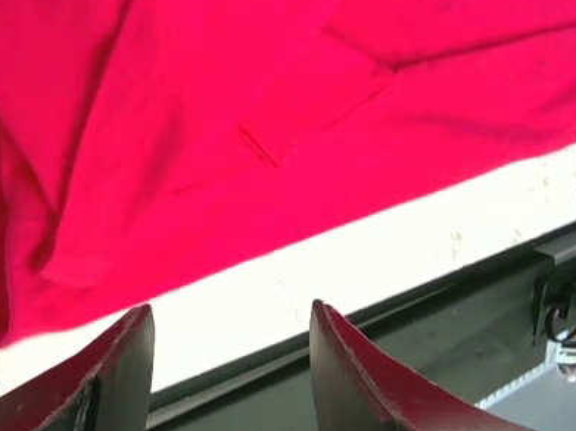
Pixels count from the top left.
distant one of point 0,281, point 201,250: point 201,250
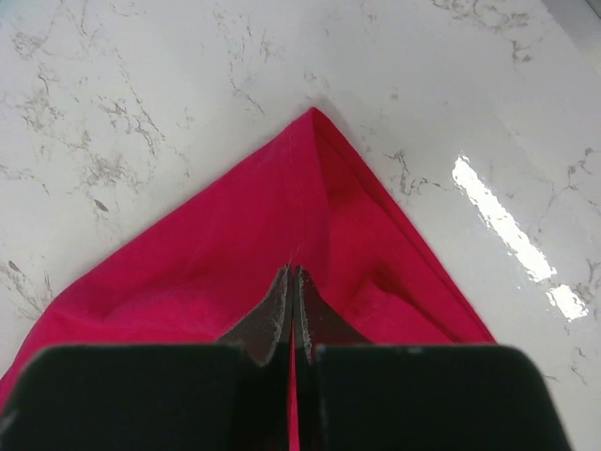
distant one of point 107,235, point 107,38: point 107,235
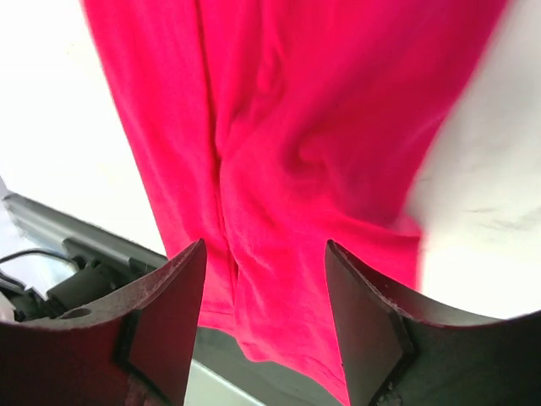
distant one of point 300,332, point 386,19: point 300,332
